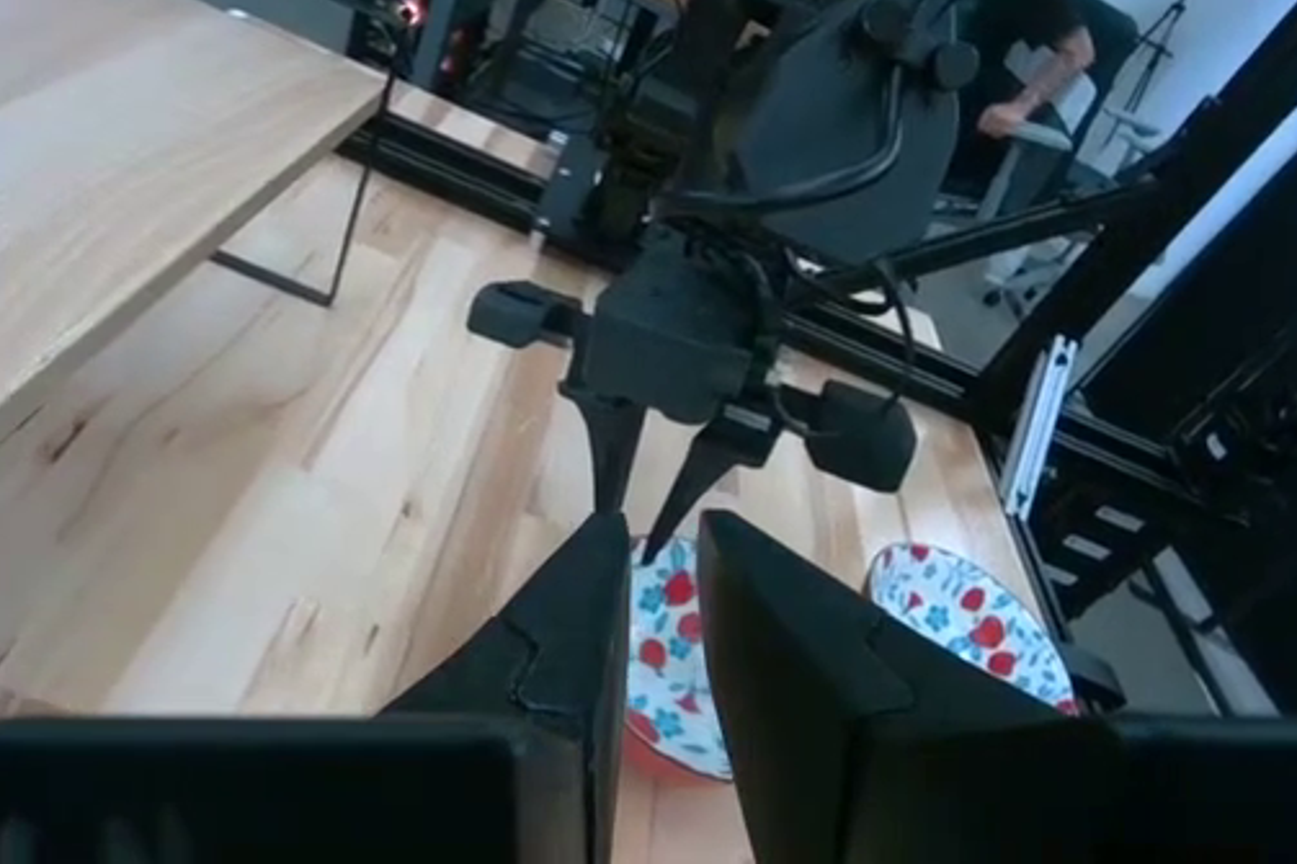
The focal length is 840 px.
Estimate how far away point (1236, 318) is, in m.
2.51
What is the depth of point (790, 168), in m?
0.24
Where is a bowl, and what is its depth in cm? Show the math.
Position in the image: (934, 591)
Edges: (875, 558), (1063, 665)
Apparent span = sqrt((1063 - 875)^2 + (665 - 558)^2) = 216 px
True span: about 11.2 cm
Depth = focal length * true span / apparent span = 840 * 11.2 / 216 = 43.6 cm
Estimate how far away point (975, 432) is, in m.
0.73
